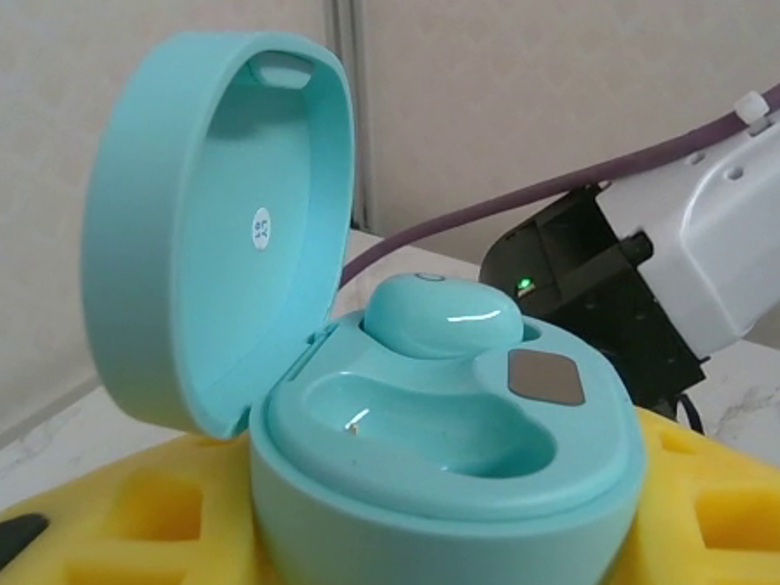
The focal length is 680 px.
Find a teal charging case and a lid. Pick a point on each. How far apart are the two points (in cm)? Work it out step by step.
Teal charging case: pixel (465, 493), depth ≈ 6.2 cm
Lid: pixel (212, 234), depth ≈ 8.0 cm
Gap across the image ≈ 3.8 cm
Depth gap = 8.0 - 6.2 = 1.8 cm
Distance = sqrt(gap across the image^2 + depth gap^2) = sqrt(3.8^2 + 1.8^2) = 4.2 cm
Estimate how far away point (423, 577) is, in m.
0.06
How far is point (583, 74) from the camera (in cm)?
73.5
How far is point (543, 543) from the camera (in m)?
0.06
